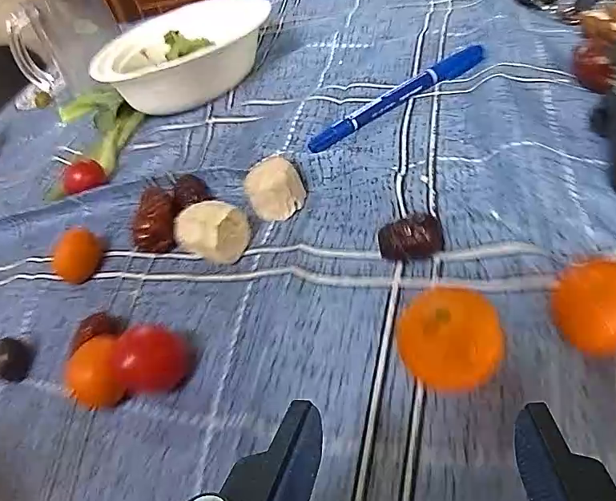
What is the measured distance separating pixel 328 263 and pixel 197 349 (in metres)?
0.07

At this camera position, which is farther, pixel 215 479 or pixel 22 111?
pixel 22 111

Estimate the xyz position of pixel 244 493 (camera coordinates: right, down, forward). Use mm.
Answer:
(-13, 44, 82)

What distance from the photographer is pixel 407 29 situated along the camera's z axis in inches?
14.03

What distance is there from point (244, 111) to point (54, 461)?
9.96 inches

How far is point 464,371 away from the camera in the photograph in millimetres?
146

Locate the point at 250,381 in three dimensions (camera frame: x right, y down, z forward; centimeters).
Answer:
(-2.4, 5.1, 19.2)

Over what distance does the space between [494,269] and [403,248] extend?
0.04 metres

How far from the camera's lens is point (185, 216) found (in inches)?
9.49

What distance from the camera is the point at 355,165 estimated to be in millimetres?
259

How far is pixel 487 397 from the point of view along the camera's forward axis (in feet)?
0.50

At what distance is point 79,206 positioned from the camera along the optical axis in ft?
1.07

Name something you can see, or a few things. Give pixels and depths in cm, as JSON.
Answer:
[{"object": "dark date", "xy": [412, 237], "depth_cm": 19.7}, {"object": "blue pen", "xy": [396, 97], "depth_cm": 28.8}]

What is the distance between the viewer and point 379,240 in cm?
20.8

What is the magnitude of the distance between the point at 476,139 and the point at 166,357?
183mm

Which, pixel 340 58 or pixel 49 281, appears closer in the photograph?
pixel 49 281

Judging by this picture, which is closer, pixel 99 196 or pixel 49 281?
pixel 49 281

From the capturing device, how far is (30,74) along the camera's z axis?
18.49 inches
